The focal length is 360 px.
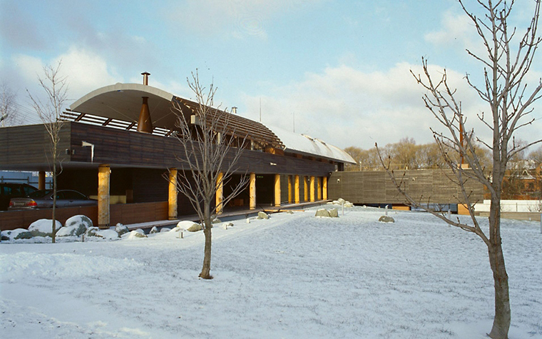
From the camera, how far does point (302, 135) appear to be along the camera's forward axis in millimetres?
37312

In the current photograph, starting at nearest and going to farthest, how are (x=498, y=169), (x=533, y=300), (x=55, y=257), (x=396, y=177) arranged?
(x=498, y=169) < (x=533, y=300) < (x=55, y=257) < (x=396, y=177)

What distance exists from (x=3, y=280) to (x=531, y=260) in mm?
12653

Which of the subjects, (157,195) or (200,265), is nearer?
(200,265)

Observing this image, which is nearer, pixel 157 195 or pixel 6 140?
pixel 6 140

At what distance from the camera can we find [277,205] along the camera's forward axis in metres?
27.8

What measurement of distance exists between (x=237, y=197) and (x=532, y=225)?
20.0 meters

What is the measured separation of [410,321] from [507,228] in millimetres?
17395

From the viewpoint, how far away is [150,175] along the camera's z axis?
18.4 meters

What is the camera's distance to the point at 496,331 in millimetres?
4363

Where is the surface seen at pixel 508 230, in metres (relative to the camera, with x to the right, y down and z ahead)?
(12.10, 3.08, 18.17)

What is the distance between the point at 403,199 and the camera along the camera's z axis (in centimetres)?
3644

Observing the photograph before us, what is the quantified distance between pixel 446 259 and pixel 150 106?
672 inches

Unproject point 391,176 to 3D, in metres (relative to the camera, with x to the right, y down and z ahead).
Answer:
(1.50, 0.09, 4.44)

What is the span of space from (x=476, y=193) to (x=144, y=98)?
27896 mm

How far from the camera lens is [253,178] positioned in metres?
24.8

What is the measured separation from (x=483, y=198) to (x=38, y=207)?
110 ft

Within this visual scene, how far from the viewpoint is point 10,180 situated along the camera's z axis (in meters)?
32.2

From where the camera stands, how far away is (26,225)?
40.1 feet

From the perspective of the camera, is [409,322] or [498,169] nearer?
[498,169]

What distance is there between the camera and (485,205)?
30641mm

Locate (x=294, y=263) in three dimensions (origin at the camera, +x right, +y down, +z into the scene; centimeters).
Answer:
(62, 242, 920)

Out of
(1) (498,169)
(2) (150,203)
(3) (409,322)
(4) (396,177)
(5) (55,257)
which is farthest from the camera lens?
(4) (396,177)
